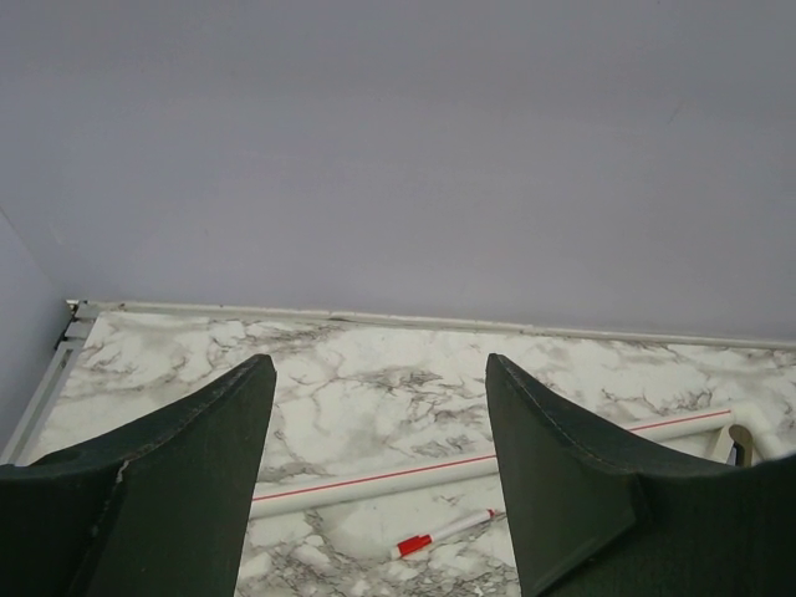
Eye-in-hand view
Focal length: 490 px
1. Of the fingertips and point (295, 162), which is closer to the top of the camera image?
Point (295, 162) is nearer the top of the camera image than the fingertips.
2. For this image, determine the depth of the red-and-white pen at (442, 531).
From the lens, the red-and-white pen at (442, 531) is about 48.7 cm away.
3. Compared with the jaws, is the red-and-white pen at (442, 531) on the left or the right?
From the hand's current position, the red-and-white pen at (442, 531) is to the right.
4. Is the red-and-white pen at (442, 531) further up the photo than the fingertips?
No.
